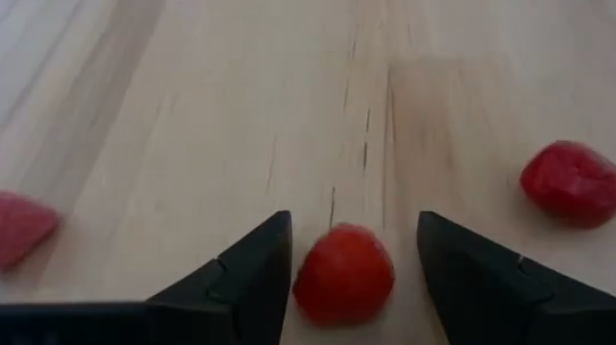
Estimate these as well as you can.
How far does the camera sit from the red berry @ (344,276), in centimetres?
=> 9.4 centimetres.
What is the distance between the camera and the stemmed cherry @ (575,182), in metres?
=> 0.097 metres.
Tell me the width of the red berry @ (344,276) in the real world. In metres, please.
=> 0.024 metres.
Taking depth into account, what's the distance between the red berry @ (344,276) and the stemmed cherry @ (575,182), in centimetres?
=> 6.6 centimetres.
